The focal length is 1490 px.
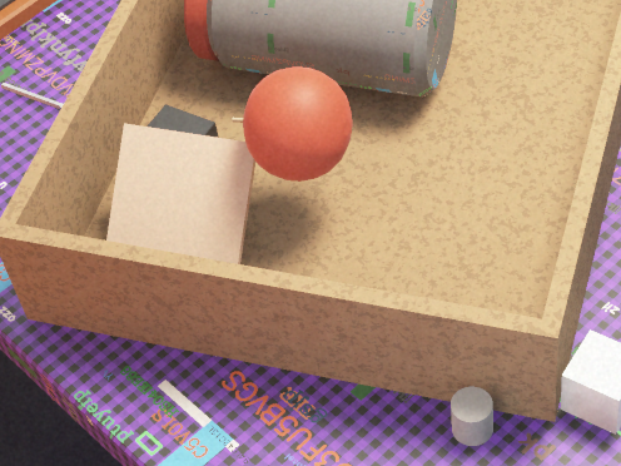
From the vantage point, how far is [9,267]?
0.808m

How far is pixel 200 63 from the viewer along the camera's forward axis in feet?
3.143

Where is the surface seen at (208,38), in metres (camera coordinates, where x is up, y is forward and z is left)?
(0.118, 0.906, 0.062)

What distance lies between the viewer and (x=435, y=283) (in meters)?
0.826

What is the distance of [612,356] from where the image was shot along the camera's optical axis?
0.749 m

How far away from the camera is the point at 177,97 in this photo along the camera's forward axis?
941mm

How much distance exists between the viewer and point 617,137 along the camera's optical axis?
852 millimetres

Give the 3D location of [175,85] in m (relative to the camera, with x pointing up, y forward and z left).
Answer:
(0.093, 0.947, 0.085)

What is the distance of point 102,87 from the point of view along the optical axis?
0.866 m

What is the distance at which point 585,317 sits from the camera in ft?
2.640

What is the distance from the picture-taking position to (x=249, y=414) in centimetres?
78.9
